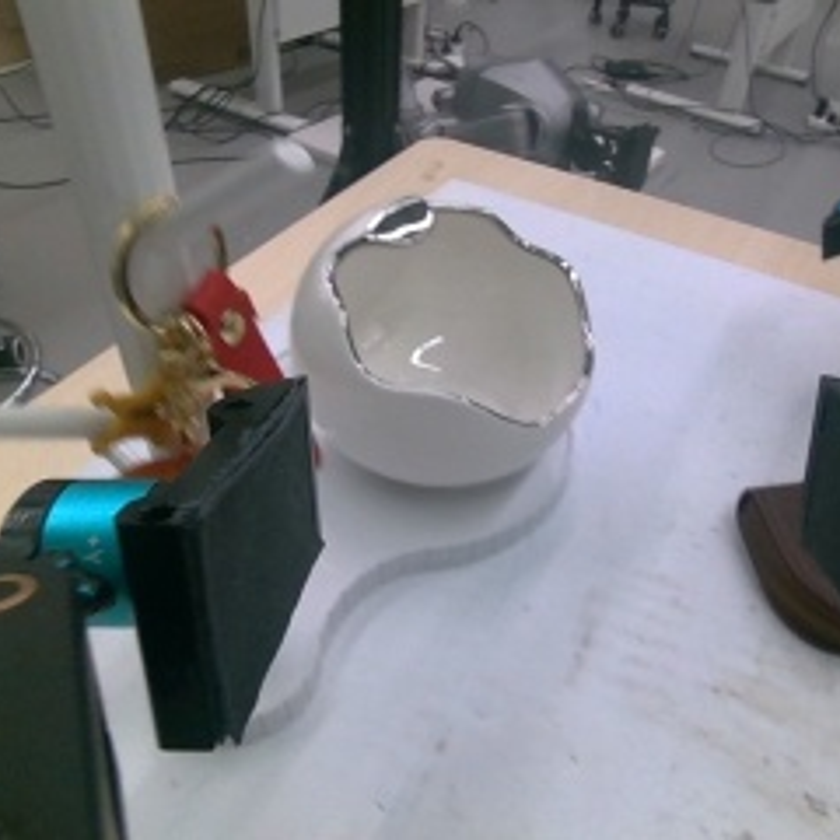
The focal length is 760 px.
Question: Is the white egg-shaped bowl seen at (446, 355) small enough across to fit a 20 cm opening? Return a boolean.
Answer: True

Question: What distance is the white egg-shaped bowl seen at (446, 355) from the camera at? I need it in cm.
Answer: 37.6 cm

